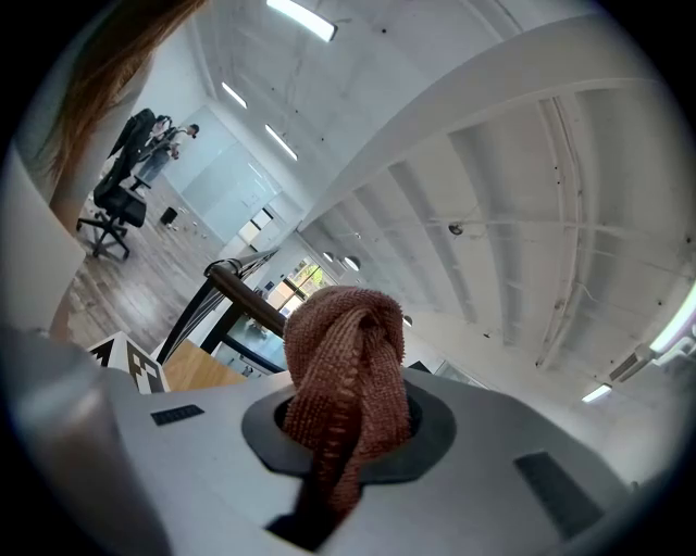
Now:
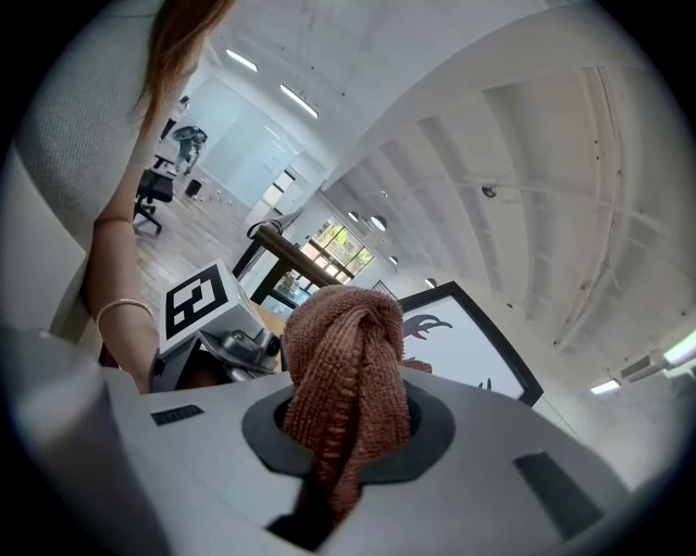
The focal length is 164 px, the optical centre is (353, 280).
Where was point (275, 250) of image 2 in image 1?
[229, 293]
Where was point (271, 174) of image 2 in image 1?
[249, 211]
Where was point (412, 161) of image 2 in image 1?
[384, 204]
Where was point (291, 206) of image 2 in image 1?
[267, 244]
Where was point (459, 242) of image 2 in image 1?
[431, 279]
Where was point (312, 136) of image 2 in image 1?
[291, 177]
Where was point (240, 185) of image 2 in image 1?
[218, 218]
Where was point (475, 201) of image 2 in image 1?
[443, 239]
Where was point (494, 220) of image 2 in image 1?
[462, 256]
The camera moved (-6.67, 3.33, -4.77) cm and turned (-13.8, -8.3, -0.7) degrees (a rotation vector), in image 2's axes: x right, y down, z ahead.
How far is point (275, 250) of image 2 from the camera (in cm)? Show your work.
Same point in image 1: (229, 293)
Lens distortion: too large to triangulate
Depth by eye ≈ 65.4 cm
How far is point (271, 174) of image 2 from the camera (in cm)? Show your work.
Same point in image 1: (249, 211)
Lens distortion: too large to triangulate
Depth by eye ≈ 402.6 cm
